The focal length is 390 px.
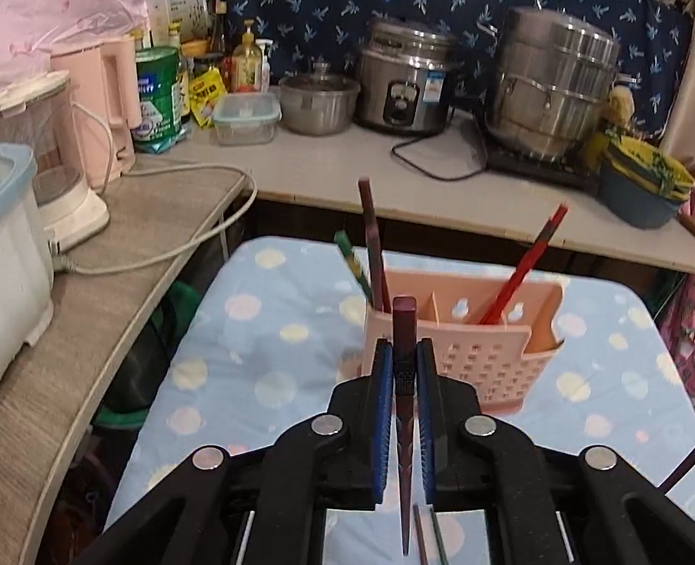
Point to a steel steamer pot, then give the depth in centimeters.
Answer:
[555,80], 60.9 centimeters

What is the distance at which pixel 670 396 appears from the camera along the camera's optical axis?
383 mm

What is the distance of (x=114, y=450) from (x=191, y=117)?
2.490ft

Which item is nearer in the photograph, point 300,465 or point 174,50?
point 300,465

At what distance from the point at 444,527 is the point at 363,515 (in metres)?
0.07

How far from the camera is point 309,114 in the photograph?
0.79 metres

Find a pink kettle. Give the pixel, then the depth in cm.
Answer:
(98, 102), 47.9 cm

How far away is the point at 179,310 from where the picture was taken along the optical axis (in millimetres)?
730

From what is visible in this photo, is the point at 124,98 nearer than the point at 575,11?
Yes

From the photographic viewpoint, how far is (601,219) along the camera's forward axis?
67.6cm

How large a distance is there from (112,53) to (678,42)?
1.40 meters

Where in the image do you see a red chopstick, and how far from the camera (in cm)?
(522, 267), 32.5 cm

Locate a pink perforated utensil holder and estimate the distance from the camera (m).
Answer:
(470, 342), 0.305 m

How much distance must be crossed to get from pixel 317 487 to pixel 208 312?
1.468 ft

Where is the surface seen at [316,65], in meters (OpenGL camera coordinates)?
(-0.082, 0.475, -0.766)

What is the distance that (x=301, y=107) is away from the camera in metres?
0.78

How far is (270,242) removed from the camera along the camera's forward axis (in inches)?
23.59

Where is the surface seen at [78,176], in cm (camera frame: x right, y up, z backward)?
(-41.6, 14.4, -47.1)

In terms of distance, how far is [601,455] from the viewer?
59mm

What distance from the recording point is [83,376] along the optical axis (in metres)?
0.32

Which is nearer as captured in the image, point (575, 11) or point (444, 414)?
point (444, 414)

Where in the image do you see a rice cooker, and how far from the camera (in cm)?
(407, 80), 75.3 cm

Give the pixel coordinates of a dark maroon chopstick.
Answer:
(404, 408)
